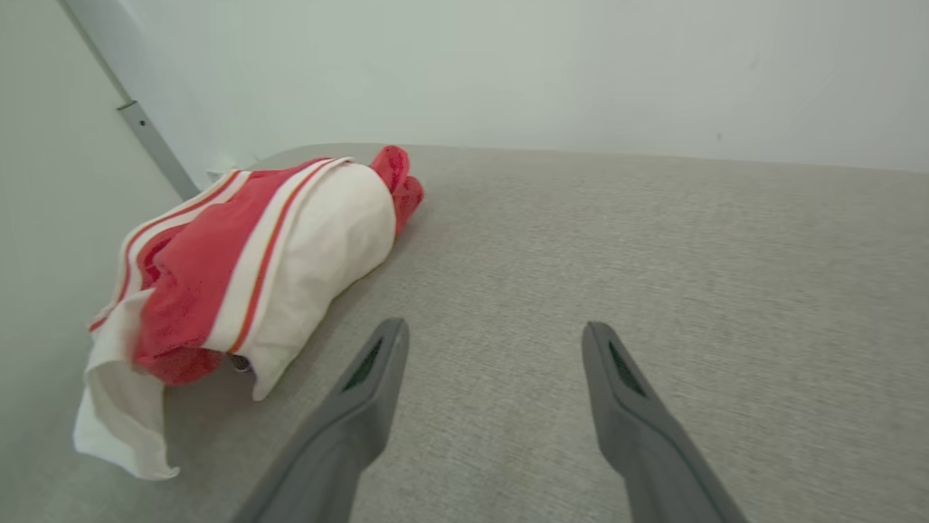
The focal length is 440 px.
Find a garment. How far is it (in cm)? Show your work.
Location: (255, 261)
Opposite edges: (78, 452), (334, 157)
Size in the image = √((334 − 78)² + (452 − 157)²) = 391 px
Actual size ≈ 18.9 cm
Distance = focal length × actual size / size in the image = 440 × 18.9 / 391 = 21.3 cm
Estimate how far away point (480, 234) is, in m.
0.297
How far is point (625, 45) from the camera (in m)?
0.542
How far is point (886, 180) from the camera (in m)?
0.279
